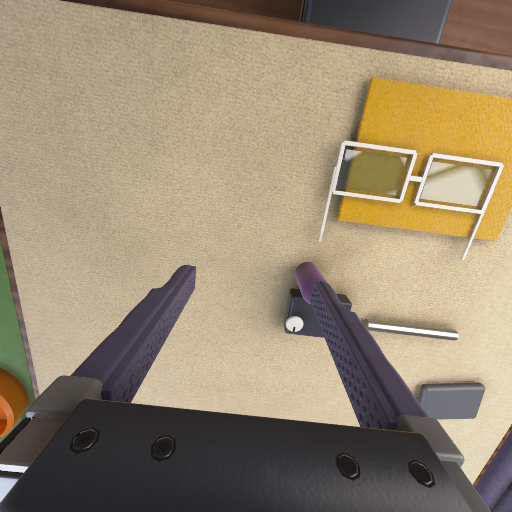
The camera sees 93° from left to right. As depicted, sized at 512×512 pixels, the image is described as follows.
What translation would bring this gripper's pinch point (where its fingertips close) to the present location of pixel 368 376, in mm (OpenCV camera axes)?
(42, 24, -80)

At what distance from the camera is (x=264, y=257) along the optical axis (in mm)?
594

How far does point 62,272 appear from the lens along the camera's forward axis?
612mm

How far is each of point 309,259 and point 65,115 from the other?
61.5 centimetres

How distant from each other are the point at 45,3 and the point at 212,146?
37.9 centimetres

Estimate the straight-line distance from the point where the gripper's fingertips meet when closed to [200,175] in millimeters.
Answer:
435

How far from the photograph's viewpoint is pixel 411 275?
606 millimetres

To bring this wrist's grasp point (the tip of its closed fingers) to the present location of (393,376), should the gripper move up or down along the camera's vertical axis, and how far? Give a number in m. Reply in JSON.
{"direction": "down", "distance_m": 0.024}

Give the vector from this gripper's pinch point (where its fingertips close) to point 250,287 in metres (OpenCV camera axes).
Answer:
(-0.013, 0.062, 0.453)

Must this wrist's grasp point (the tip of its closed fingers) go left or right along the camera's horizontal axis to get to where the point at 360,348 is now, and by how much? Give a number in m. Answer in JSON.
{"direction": "right", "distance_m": 0.045}

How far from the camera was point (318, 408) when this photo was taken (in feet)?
2.464

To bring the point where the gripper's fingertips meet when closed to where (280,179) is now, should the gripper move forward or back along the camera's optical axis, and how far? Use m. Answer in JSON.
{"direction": "forward", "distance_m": 0.368}

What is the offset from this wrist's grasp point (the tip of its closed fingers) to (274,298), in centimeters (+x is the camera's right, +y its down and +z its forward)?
(5.0, 9.2, 46.3)

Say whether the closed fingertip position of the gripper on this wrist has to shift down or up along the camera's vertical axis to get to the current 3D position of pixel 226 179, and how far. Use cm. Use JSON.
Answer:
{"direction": "up", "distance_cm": 19.0}

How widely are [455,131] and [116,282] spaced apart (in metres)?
0.838

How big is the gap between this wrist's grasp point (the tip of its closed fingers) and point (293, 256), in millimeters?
436

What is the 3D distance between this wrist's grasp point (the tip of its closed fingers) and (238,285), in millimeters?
457

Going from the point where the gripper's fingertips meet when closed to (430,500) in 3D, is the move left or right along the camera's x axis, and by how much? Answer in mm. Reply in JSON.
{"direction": "right", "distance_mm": 34}

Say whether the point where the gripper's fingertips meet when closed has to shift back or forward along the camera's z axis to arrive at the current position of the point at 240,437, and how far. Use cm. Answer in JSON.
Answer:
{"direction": "back", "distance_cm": 11.6}

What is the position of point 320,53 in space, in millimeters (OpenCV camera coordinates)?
(124, -389, 461)
